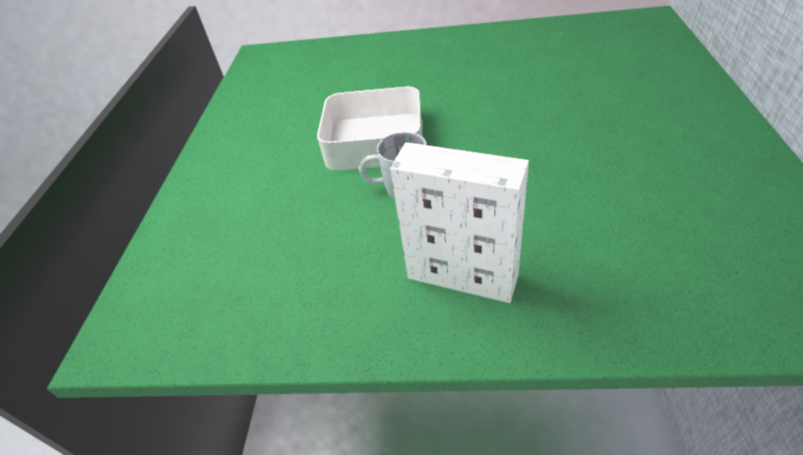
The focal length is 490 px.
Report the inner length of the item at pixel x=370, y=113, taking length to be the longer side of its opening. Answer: roughly 18.7 centimetres
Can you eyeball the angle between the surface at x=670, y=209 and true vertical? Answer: roughly 90°
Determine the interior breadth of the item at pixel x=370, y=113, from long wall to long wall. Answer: roughly 16.7 centimetres
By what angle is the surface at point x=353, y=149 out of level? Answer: roughly 90°
